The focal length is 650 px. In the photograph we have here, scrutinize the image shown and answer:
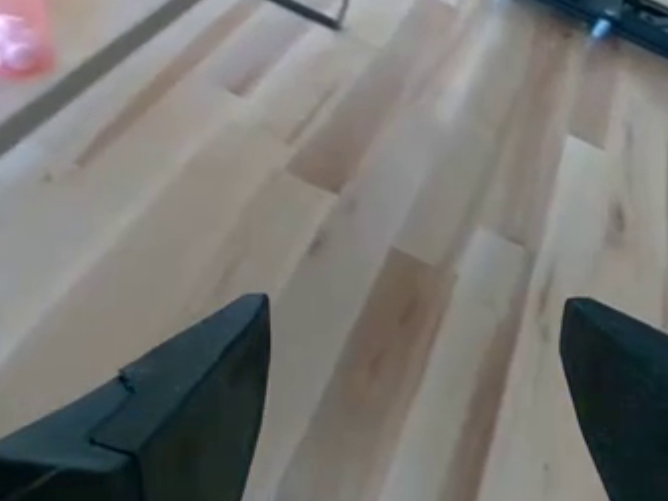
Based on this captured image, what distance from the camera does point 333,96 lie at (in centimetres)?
46.3

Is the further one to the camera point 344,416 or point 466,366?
point 466,366

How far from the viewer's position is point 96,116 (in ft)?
1.31

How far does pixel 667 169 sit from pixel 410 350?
11.94 inches

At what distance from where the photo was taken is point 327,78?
0.47 metres

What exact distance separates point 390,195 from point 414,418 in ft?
0.49

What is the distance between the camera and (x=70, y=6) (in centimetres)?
22.6

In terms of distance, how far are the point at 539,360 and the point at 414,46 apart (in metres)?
0.29

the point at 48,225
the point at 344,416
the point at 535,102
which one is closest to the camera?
the point at 344,416

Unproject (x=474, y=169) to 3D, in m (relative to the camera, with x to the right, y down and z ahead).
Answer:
(0.099, -0.057, 0.449)

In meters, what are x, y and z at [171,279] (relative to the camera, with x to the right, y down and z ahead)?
(-0.084, 0.015, 0.342)

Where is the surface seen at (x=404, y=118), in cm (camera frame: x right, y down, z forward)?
(5.2, -9.7, 46.6)

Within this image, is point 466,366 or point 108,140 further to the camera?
point 108,140

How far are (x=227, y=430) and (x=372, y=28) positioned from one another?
1.628 ft

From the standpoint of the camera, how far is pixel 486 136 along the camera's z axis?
47.6 centimetres

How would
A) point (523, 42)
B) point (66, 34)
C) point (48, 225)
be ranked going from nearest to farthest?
point (66, 34)
point (48, 225)
point (523, 42)

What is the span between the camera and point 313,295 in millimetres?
355

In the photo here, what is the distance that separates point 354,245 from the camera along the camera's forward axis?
0.38m

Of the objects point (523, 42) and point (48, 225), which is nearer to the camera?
point (48, 225)

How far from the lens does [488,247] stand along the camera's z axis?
0.41 meters

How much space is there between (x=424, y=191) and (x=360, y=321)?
0.377 feet

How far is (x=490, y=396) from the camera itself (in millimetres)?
341

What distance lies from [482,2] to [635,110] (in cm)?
17.7
